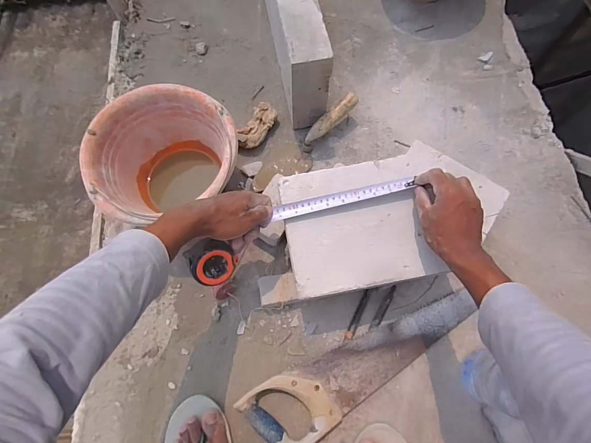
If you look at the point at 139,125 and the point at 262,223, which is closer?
the point at 262,223

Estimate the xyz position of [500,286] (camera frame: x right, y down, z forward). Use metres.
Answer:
(0.225, 0.072, 0.361)

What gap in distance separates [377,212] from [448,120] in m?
0.37

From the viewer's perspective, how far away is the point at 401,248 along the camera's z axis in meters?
0.51

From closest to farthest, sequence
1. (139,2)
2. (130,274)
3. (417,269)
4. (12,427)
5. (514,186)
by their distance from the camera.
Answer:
(12,427)
(130,274)
(417,269)
(514,186)
(139,2)

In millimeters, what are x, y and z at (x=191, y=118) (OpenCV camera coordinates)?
(-199, -197, 631)

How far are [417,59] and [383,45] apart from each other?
9.0 centimetres

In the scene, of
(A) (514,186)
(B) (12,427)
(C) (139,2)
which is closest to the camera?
(B) (12,427)

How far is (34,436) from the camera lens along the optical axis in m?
0.20

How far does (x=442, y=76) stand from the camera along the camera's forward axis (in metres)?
0.78

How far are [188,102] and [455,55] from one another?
0.64 meters

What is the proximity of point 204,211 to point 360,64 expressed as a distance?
0.59 metres

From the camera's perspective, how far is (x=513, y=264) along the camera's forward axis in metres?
0.64

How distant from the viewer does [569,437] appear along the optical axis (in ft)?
0.87

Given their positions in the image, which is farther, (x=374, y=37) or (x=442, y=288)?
(x=374, y=37)

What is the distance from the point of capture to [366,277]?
496 mm

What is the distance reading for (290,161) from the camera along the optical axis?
2.326ft

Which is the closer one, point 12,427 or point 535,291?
point 12,427

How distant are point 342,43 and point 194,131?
43.8 centimetres

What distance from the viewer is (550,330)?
12.02 inches

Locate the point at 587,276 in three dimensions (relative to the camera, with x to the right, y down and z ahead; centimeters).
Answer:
(56.3, 10.6, 63.4)

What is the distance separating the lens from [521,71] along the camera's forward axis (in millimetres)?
784

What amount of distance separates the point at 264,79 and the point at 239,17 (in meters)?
0.21
